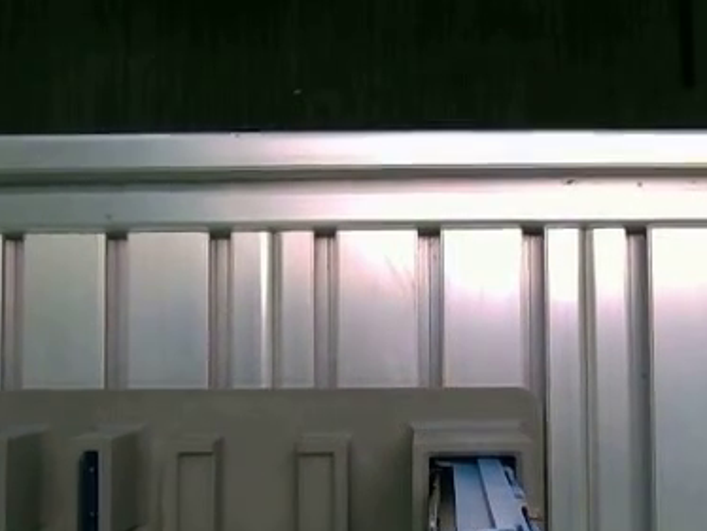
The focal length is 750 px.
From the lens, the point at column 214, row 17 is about 116.1 centimetres away.
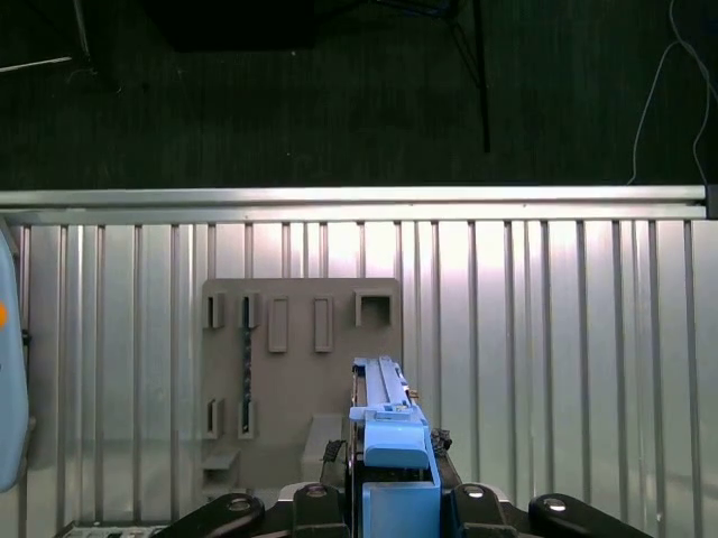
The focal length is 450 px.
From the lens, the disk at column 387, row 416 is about 13.4 centimetres away.
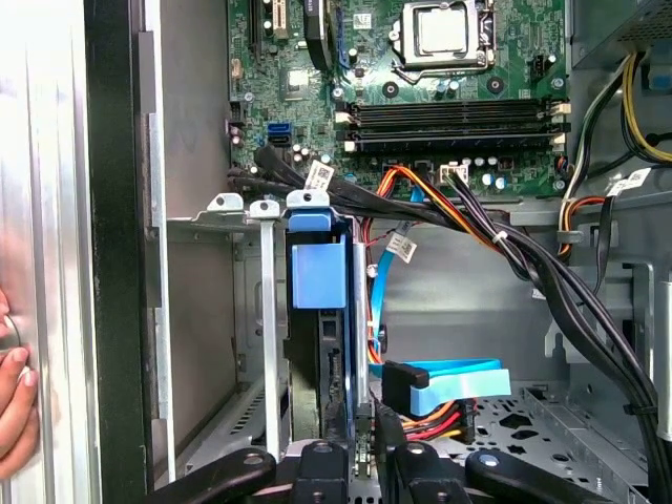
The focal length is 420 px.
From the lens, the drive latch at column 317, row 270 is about 16.9 centimetres away.
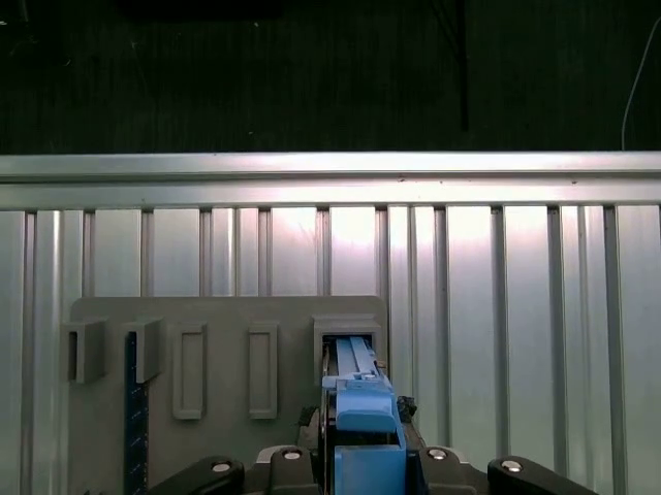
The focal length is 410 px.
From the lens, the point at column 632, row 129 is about 111.3 centimetres away.
